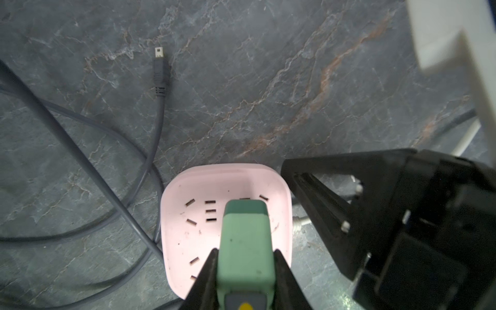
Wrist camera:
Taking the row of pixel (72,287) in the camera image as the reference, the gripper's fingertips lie above it.
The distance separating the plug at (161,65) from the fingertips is 0.138 m.
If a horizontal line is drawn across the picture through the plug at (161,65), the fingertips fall below it.
